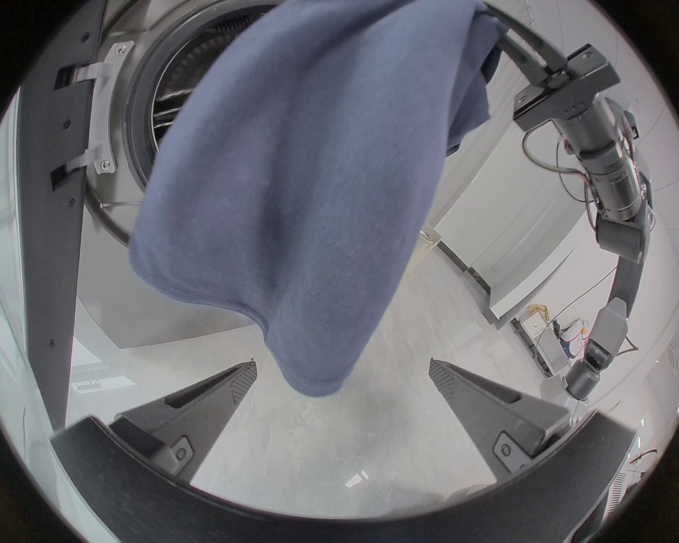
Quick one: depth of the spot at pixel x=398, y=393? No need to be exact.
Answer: Roughly 524 mm.
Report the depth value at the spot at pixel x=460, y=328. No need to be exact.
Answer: About 1040 mm from the camera.
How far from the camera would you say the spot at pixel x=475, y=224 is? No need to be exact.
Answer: Its depth is about 1927 mm.
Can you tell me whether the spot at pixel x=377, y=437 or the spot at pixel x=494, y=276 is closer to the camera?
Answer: The nearer one is the spot at pixel x=377, y=437.
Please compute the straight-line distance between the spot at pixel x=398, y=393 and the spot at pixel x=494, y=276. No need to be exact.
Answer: Just about 2301 mm.
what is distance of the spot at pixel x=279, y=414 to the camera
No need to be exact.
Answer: 345 mm.
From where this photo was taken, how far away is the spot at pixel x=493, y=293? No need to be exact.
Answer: Estimated at 1703 mm.
